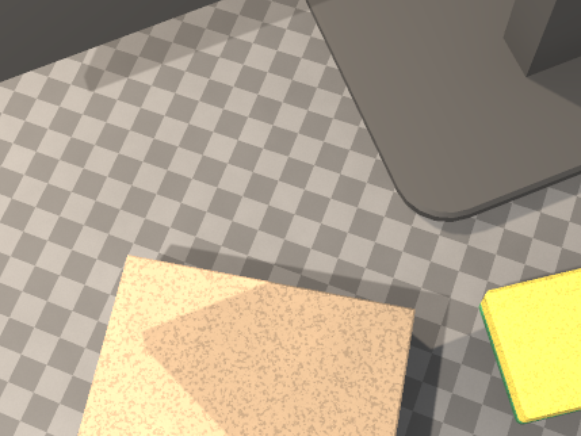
Prompt: how far between the point at (x=427, y=339) and the box near (x=237, y=427)
Measure in centimetres.
Response: 10.4 centimetres

Prompt: How far away does the box near (x=237, y=427) sit from the point where this was shot, in centimetres?
Response: 38.1 centimetres

Prompt: Length of the straight line joining the point at (x=378, y=400) and the point at (x=554, y=54), in centimetres?
Response: 19.3 centimetres

Prompt: quick q: the point at (x=569, y=16) under 20 centimetres from the cam? Write 1 for yes and 0 for no.
Response: 0

Prompt: Which is at a greater distance from the camera, the point at (x=11, y=81) or the point at (x=378, y=400)?
Response: the point at (x=11, y=81)

Prompt: Determine whether the point at (x=436, y=87) is located at a distance greater than 25 centimetres from the camera. Write 1 for yes and 0 for no.
Response: 1

Prompt: Estimate depth: the point at (x=554, y=54). Measure in centimetres.
Response: 45.1 centimetres

